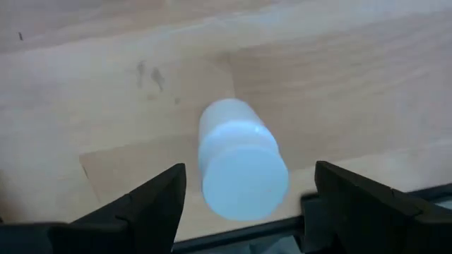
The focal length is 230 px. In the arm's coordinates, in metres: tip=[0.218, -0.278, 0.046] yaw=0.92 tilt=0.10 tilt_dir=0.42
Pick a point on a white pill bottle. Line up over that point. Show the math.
White pill bottle: pixel (240, 162)
Going straight down, the gripper lands at: (249, 169)
Offset right in the picture ≈ -0.007 m
Offset up in the picture ≈ 0.014 m
Picture right, in the arm's axes = (cos(yaw), sin(yaw)) = (cos(0.92), sin(0.92)) = (0.606, 0.796)
Picture up, in the arm's axes = (-sin(yaw), cos(yaw)) = (-0.796, 0.606)
Move = offset right × picture right + offset up × picture up = -0.007 × (0.606, 0.796) + 0.014 × (-0.796, 0.606) = (-0.015, 0.003) m
New position = tip + move = (0.218, -0.278) + (-0.015, 0.003) = (0.203, -0.275) m
Distance to move = √((-0.015)² + 0.003²) = 0.015 m
Lined up before moving (within 0.02 m)? 0.015 < 0.02, so yes
